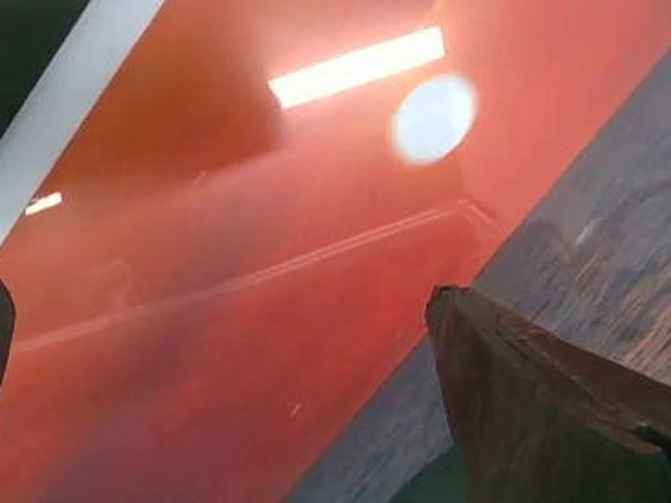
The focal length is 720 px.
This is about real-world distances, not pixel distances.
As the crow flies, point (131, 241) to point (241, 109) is 45 millimeters.
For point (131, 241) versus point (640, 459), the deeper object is point (131, 241).
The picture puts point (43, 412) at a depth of 200 millimeters.
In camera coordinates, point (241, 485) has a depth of 246 millimeters.
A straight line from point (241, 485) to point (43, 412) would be 77 millimeters long.
